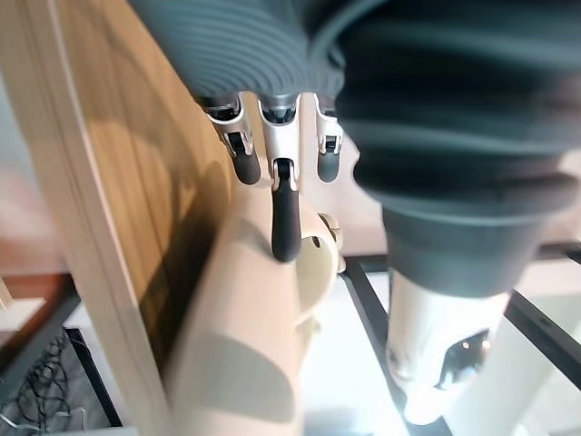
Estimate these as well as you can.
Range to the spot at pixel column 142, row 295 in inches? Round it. about 3 inches
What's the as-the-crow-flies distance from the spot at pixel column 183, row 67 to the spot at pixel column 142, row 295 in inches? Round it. about 3 inches
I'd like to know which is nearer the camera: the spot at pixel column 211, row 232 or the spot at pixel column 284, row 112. the spot at pixel column 284, row 112
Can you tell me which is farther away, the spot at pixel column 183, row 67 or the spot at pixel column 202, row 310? the spot at pixel column 202, row 310
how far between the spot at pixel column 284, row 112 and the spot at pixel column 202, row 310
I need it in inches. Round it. about 3 inches
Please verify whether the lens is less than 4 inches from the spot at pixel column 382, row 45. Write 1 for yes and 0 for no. 1
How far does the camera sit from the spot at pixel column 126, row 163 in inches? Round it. about 3 inches
